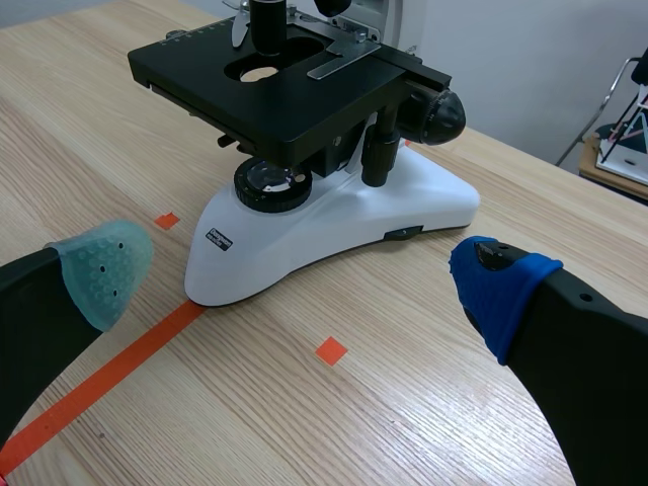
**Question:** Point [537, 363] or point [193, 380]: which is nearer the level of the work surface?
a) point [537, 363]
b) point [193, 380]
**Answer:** b) point [193, 380]

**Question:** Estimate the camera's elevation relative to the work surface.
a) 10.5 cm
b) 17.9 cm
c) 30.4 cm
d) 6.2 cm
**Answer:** c) 30.4 cm

